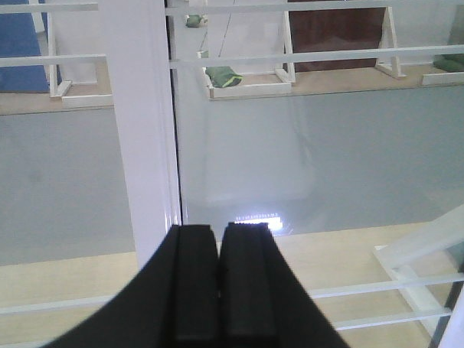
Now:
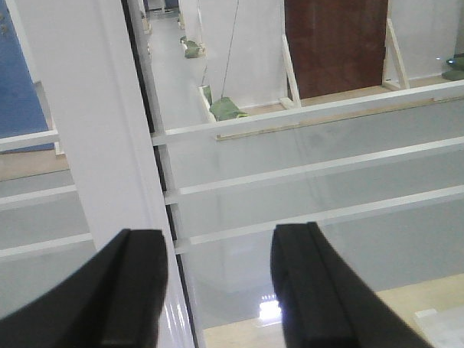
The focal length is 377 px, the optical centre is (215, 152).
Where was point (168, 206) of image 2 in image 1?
[168, 18]
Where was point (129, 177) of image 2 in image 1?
out of view
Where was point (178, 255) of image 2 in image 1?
[172, 66]
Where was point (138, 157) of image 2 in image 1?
out of view
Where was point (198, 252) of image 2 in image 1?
[190, 68]
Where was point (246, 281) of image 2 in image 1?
[227, 109]
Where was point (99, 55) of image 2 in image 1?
out of view
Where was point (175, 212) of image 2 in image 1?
[174, 24]
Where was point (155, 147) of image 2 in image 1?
out of view
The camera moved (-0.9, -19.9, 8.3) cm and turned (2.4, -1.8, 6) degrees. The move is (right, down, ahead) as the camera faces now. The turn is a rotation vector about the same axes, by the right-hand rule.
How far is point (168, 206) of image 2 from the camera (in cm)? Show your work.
Match in image 1: (168, 18)
Lens distortion: small
With the camera's turn undone = (168, 18) rotated by (-2.4, 1.8, -6) degrees = (168, 41)
Disparity in y = 41 − 206 = -165 px
Pixels from centre = 41 − 152 = -111 px
Depth = (focal length × move down − pixels from centre × move ahead) ÷ disparity = (377 × (-19.9) − (-111) × 8.3) ÷ (-165) = (-7502.3 − (-921.3)) ÷ (-165) = -6581 ÷ (-165) = 39.9 cm
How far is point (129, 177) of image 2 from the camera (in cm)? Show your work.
Match in image 1: out of view, so can't triangulate
Depth by eye ≈ 36.2 cm
